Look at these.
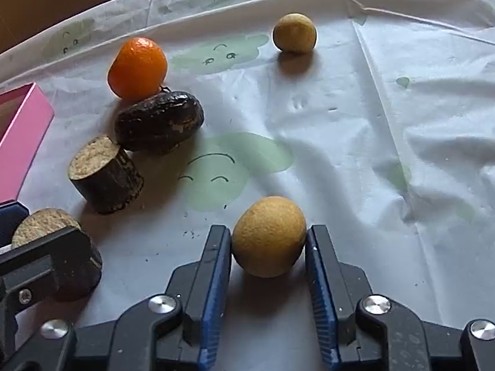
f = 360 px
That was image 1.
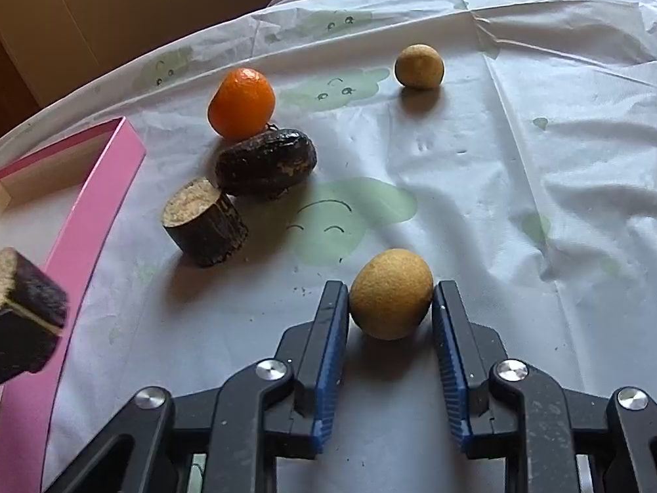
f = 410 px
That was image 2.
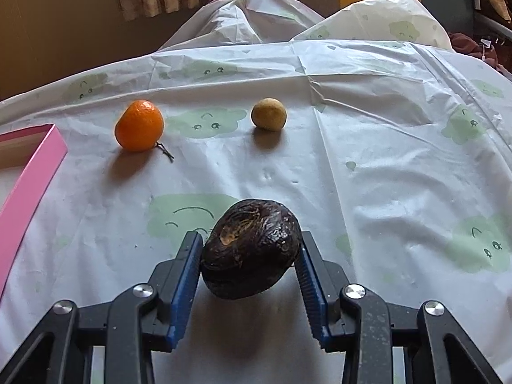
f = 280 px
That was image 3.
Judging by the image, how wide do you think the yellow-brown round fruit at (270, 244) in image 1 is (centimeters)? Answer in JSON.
{"result_cm": 2.3}

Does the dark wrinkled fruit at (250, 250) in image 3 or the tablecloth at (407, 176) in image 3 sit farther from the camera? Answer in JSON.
{"result": "tablecloth"}

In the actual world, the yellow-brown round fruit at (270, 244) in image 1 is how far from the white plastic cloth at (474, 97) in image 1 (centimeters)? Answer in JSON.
{"result_cm": 12.4}

